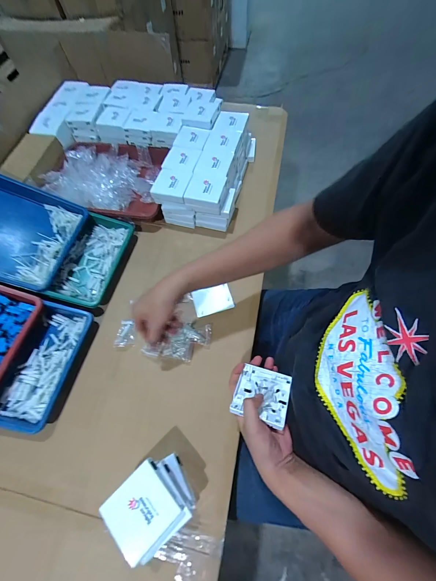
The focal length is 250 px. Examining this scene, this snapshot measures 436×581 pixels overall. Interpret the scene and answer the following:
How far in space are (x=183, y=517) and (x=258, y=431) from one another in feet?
0.520

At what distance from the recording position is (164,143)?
0.691m

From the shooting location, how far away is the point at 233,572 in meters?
0.884

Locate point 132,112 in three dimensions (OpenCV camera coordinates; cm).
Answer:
(-23.8, -49.3, 69.0)

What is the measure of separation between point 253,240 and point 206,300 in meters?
0.207

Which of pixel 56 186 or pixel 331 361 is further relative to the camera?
pixel 56 186

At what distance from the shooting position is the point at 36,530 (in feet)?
1.310

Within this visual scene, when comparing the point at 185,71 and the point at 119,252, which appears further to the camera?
the point at 185,71

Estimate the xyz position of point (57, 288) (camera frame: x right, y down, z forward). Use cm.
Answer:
(-36.6, -0.5, 56.8)

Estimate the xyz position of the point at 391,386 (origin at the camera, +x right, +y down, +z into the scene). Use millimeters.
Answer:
(182, 101, 262)

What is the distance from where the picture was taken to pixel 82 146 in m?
0.711

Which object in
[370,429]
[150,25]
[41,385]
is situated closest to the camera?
[370,429]

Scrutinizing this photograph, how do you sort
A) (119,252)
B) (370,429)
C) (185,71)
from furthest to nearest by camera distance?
(185,71)
(119,252)
(370,429)

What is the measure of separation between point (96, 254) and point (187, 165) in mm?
314

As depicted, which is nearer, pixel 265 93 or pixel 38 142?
pixel 38 142

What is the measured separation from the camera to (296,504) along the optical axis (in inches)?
13.24

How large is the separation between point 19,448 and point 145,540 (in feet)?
0.995

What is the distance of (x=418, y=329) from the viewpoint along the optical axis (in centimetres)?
24.2

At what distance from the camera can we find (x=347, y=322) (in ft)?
1.115

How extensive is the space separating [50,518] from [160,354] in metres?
0.308

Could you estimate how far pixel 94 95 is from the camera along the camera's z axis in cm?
73.3

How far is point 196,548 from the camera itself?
39.2cm

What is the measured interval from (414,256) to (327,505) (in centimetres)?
32.9
